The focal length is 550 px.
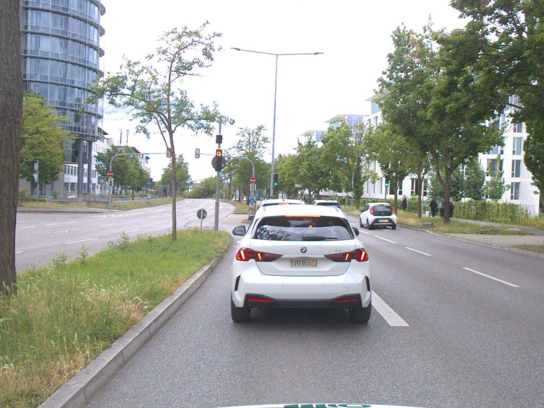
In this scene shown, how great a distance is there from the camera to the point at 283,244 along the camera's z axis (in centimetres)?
648

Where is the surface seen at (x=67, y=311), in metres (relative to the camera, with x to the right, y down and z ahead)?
(-2.09, 1.06, 5.75)

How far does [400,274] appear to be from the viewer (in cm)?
1195

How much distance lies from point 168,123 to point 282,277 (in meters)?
10.1

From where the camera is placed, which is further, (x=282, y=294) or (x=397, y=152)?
(x=397, y=152)

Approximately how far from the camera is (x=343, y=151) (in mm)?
64091

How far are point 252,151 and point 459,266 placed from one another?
53.4 m

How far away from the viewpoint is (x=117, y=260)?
11.5 metres

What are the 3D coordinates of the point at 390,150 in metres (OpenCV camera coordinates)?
(8.16, -3.49, 37.56)

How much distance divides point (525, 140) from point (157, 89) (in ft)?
83.5

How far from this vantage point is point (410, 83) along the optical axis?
30647mm

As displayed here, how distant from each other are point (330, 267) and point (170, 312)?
7.25ft

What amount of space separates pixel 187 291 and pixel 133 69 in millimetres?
9149

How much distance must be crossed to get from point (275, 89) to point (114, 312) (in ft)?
111

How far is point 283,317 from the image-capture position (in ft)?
22.3

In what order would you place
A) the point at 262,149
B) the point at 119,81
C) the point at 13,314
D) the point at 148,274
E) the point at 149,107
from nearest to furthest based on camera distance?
the point at 13,314, the point at 148,274, the point at 149,107, the point at 119,81, the point at 262,149

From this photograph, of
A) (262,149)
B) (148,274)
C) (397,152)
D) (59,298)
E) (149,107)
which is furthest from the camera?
(262,149)

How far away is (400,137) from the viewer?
121 feet

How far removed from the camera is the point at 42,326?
5.44 m

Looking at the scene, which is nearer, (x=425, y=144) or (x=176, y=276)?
(x=176, y=276)

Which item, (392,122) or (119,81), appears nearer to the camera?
(119,81)

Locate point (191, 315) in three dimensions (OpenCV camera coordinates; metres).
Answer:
(-1.09, 1.45, 7.54)

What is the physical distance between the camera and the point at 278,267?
21.2ft
